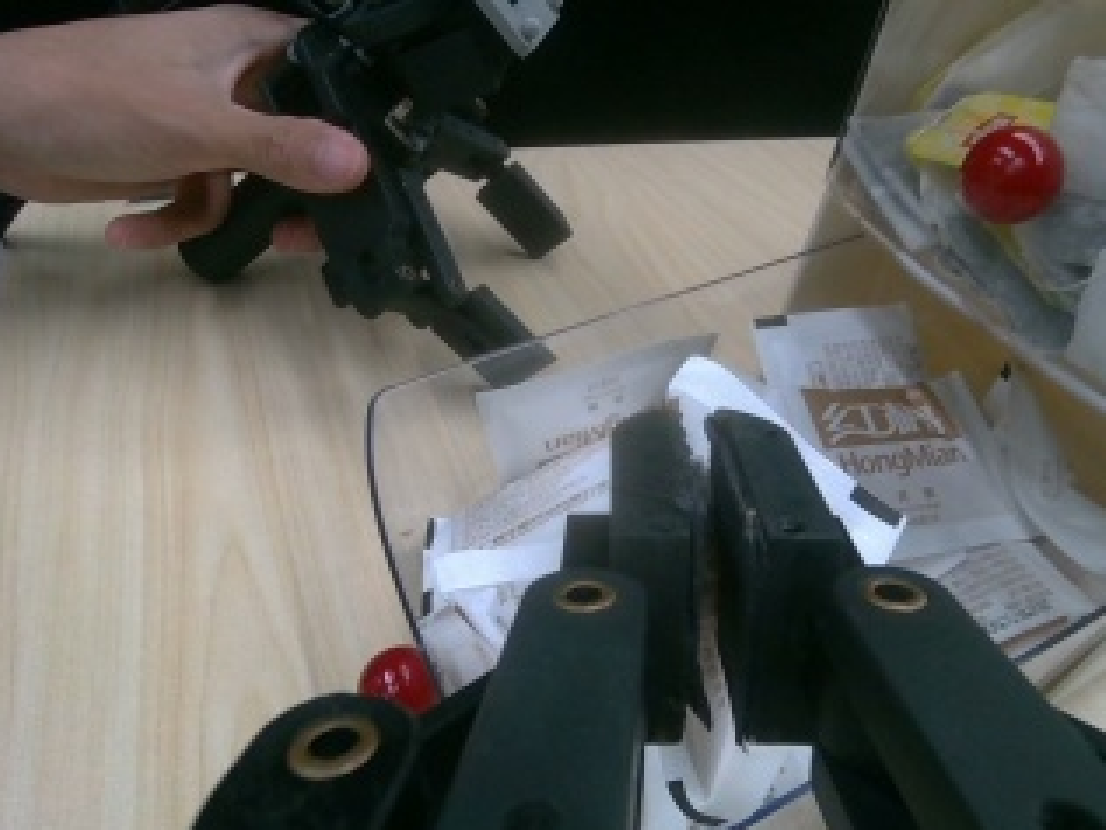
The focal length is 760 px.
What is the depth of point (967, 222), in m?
0.160
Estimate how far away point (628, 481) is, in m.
0.090
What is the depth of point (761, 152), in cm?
47.8
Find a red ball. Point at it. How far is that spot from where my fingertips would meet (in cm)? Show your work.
Where the fingertips would meet: pixel (681, 464), depth ≈ 11.2 cm
Red ball: pixel (1016, 162), depth ≈ 13.3 cm
Ahead = object depth - fingertip depth = 13.3 - 11.2 = 2.1 cm
Right of the fingertips ≈ 6.1 cm
Down from the fingertips ≈ -5.2 cm
Straight-line distance = √(ahead² + right² + down²) = √(2.1² + 6.1² + (-5.2)²) = 8.3 cm
